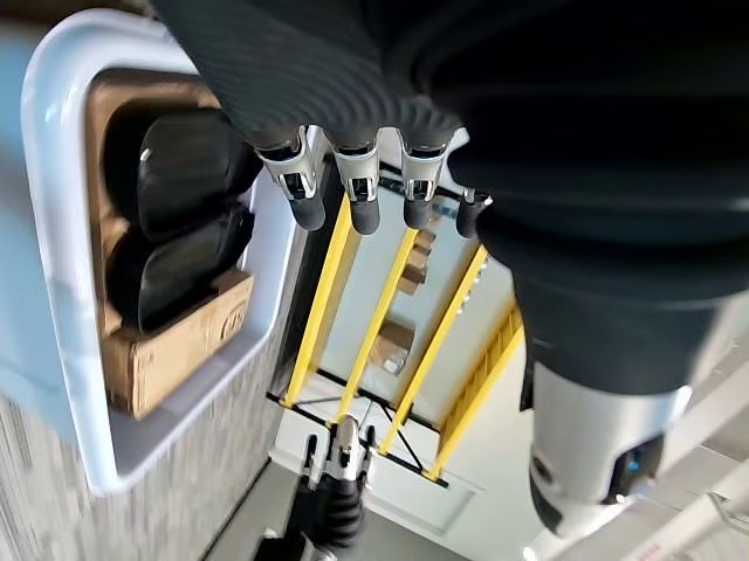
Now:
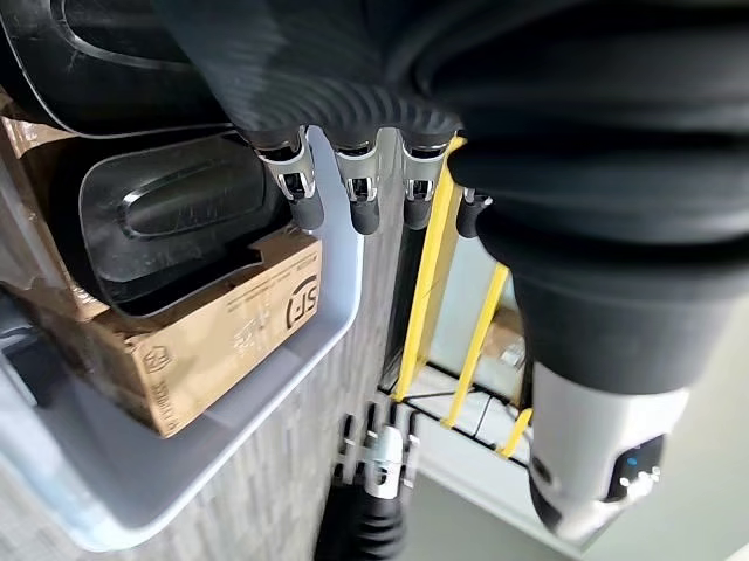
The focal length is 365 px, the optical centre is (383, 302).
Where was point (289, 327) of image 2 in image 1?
[221, 340]
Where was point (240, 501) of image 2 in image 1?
[122, 512]
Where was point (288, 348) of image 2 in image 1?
[219, 355]
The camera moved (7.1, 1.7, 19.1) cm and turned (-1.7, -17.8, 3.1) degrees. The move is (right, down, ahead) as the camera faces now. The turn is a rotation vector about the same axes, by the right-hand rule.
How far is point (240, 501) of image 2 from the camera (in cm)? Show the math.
Same point in image 1: (122, 512)
Lens distortion: small
With the camera's turn undone = (122, 512) rotated by (1.7, 17.8, -3.1) degrees = (277, 478)
Disparity in x = 277 - 240 = 37 px
Pixels from centre = 277 - 383 = -106 px
Depth = (focal length · move right - pixels from centre · move ahead) / disparity = (365 · 7.1 - (-106) · 19.1) / 37 = (2591.5 - (-2024.6)) / 37 = 4616.1 / 37 = 124.8 cm
